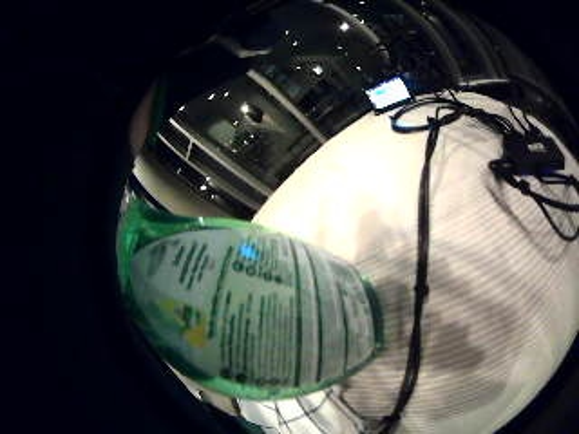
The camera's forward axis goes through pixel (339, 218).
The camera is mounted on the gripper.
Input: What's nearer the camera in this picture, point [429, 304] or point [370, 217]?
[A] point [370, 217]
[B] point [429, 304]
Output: B
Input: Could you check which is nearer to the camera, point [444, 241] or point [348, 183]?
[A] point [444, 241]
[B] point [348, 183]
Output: A
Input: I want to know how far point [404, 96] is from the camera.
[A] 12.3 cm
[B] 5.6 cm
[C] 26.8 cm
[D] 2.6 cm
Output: C
